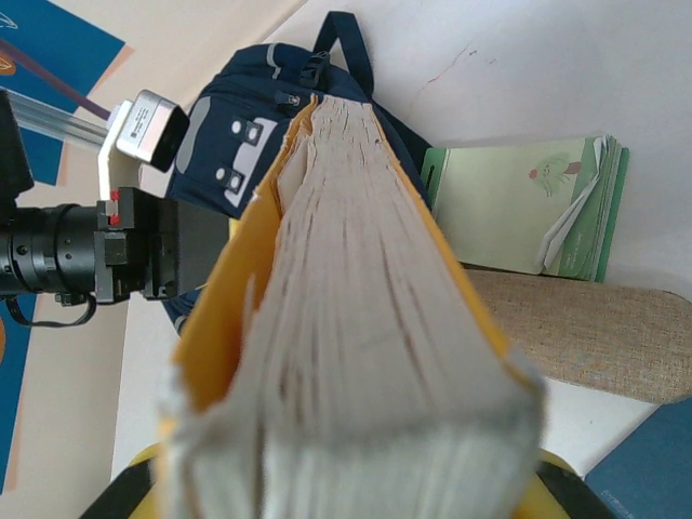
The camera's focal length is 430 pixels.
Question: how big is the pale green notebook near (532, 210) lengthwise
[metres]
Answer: 0.134

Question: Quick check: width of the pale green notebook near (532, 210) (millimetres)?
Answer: 91

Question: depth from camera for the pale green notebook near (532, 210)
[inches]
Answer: 11.2

